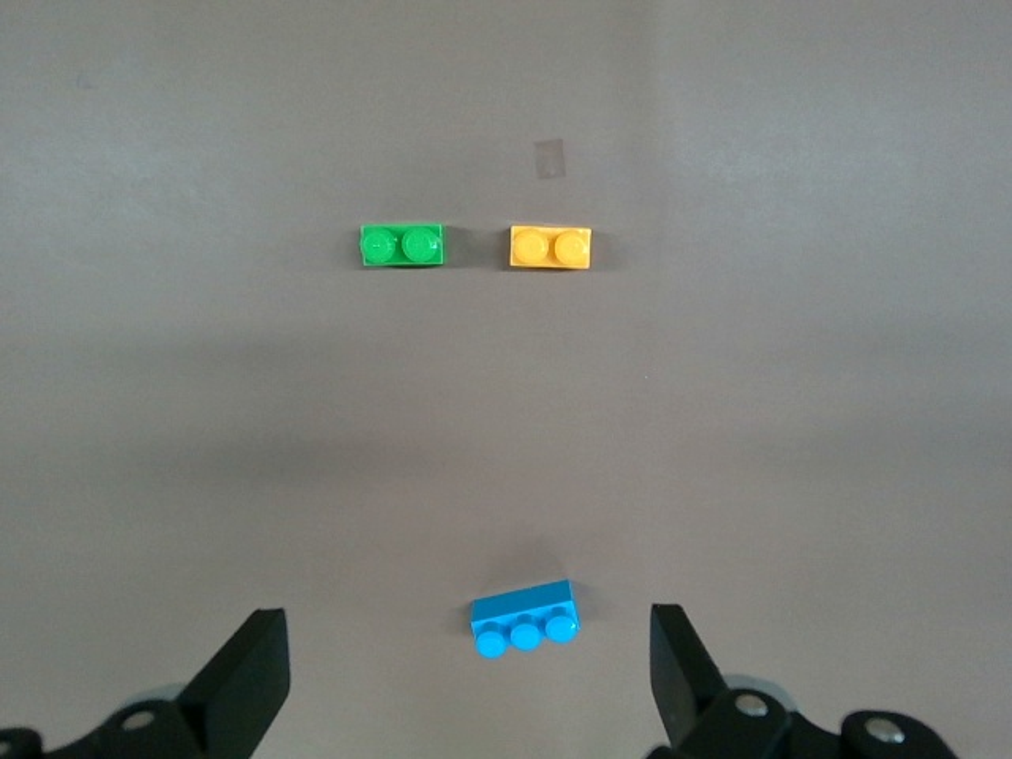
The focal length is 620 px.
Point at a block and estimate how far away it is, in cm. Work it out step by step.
Position in the image: (517, 617)
Opposite edges: (474, 632), (575, 609)
Apparent span = √((575 - 474)² + (632 - 609)²) = 104 px
Actual span ≈ 9.3 cm
Depth = focal length · actual span / apparent span = 620 · 9.3 / 104 = 55.4 cm
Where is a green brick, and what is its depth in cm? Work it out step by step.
Position in the image: (388, 244)
Opposite edges: (361, 246), (443, 244)
Apparent span = √((443 - 361)² + (246 - 244)²) = 82 px
Actual span ≈ 6.3 cm
Depth = focal length · actual span / apparent span = 620 · 6.3 / 82 = 47.6 cm
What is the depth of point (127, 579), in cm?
57.4
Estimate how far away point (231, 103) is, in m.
0.486
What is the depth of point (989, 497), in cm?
56.4
